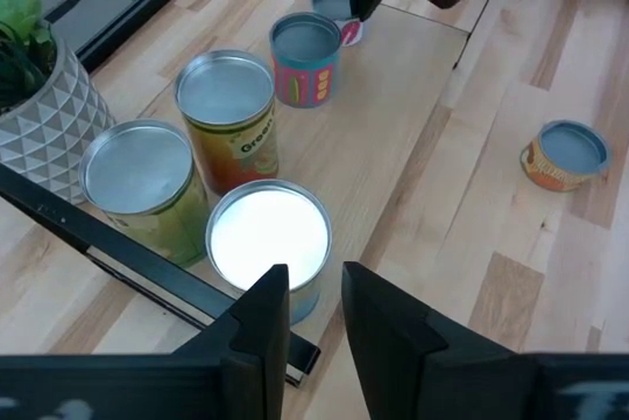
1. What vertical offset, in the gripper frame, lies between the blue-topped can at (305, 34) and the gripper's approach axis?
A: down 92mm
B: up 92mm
B
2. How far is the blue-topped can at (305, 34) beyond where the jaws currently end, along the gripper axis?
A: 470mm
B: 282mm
B
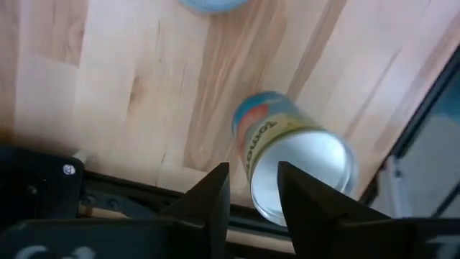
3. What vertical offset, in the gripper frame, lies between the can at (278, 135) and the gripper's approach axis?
Up 5mm
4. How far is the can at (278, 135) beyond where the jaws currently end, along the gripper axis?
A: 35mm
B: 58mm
A
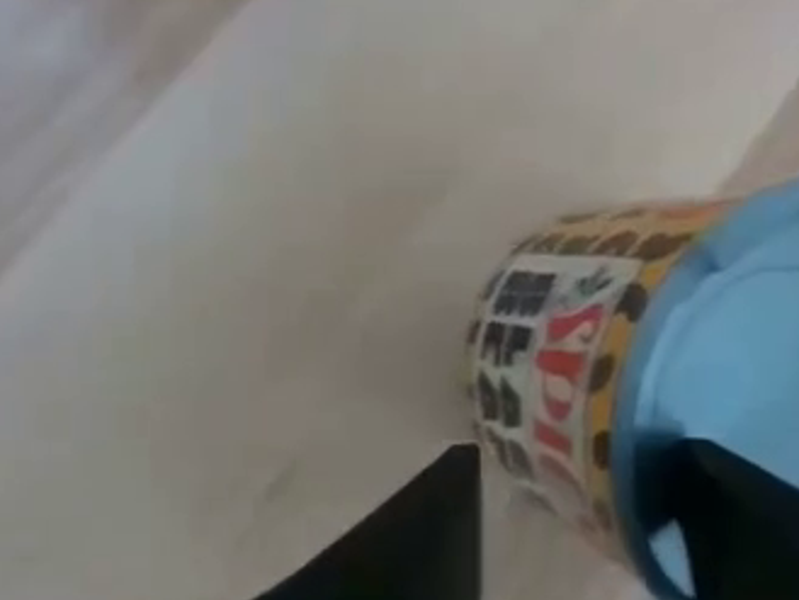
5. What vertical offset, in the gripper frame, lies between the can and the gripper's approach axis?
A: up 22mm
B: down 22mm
A
